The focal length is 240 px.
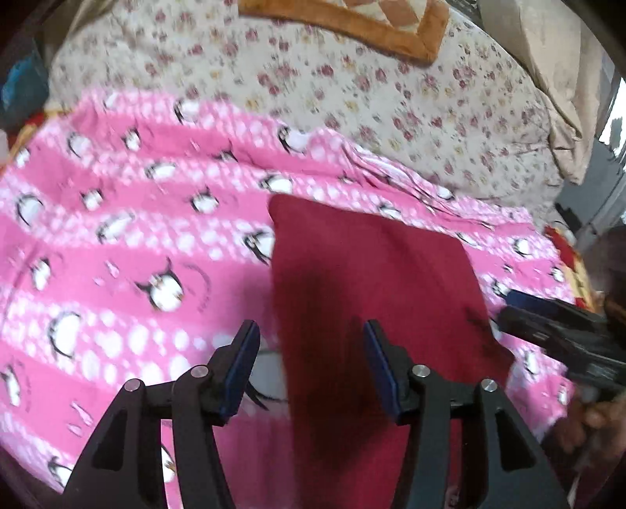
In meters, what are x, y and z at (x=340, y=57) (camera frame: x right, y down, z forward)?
(0.051, -0.373, 0.317)

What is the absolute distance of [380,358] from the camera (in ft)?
0.282

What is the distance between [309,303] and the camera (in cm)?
15.0

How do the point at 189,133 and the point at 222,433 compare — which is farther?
the point at 189,133

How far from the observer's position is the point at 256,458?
12.3cm

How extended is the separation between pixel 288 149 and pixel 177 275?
25.1cm

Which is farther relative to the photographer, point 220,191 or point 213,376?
point 220,191

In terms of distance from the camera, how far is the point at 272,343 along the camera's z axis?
18.2 centimetres

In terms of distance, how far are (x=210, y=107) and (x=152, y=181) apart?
0.147 m

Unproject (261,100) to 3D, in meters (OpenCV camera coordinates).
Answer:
(-0.086, -0.271, 0.330)

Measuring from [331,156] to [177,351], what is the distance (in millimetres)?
339

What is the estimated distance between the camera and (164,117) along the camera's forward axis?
289 millimetres

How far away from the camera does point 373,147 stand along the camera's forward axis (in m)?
0.373

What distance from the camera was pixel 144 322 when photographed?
0.158m

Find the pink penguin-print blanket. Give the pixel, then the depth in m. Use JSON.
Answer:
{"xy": [117, 251], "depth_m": 0.188}

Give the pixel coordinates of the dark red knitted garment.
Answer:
[376, 298]

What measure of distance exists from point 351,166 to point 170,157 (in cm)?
30.4

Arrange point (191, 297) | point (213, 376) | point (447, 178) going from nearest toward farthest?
point (213, 376), point (191, 297), point (447, 178)

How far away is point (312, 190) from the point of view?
0.360 m
